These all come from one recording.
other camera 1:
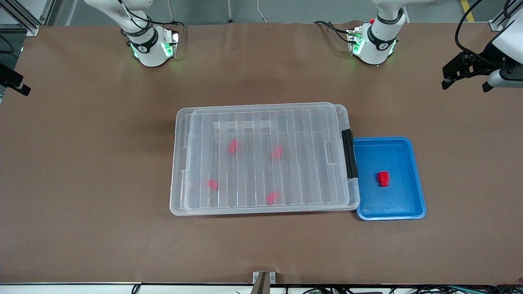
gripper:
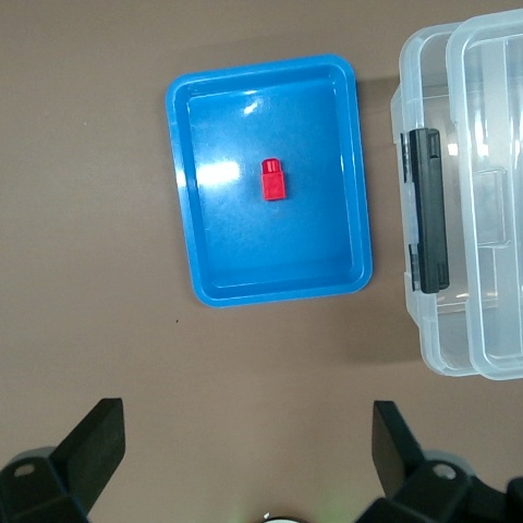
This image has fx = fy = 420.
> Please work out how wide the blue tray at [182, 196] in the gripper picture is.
27 centimeters
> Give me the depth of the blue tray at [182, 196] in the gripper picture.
61 centimeters
